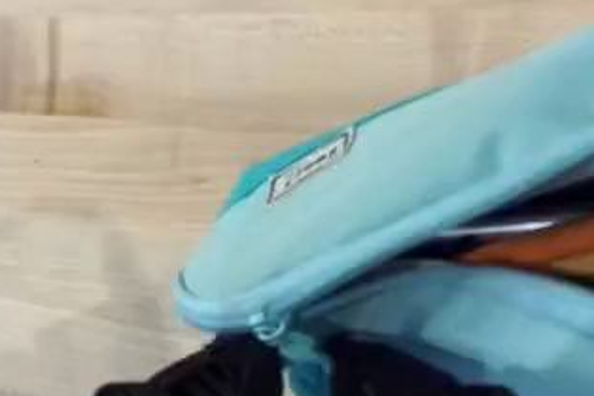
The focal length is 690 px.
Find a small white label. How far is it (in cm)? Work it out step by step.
Location: (331, 152)
Opposite edges: (270, 191), (354, 137)
Span in pixels = √((354 − 270)² + (191 − 137)²) = 100 px
Physical span ≈ 3.3 cm
Depth = focal length × physical span ÷ span in pixels = 690 × 3.3 ÷ 100 = 22.8 cm
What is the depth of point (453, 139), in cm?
19.8
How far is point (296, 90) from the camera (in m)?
0.275
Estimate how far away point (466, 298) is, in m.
0.202
